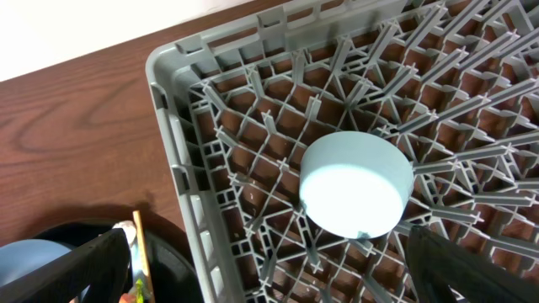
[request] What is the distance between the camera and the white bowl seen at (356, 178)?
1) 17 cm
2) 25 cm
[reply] 2
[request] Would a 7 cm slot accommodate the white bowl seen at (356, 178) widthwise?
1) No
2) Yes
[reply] 1
